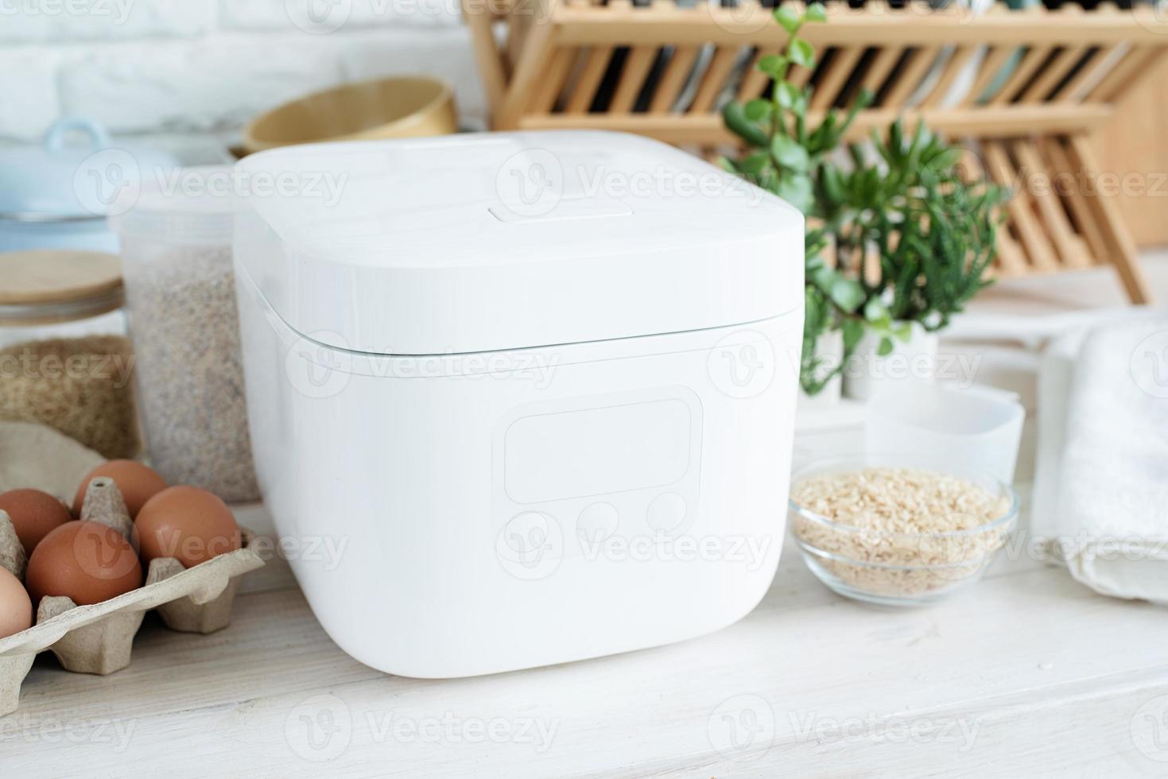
To grasp the brown egg located at (x=83, y=564), what opening width is needed? Measure in centimetres. Digits only. 4.8
What length does the rice cooker lid located at (x=510, y=243) have? Measure in centimetres. Digits only. 22.8
Tell me how far into the scene the glass bowl of rice located at (x=897, y=527) sits, measured from the camera. Measure in centimetres. Digits only. 78.3
Compute the real length of the glass bowl of rice located at (x=897, y=527). Measure in centimetres. Digits only. 10.1
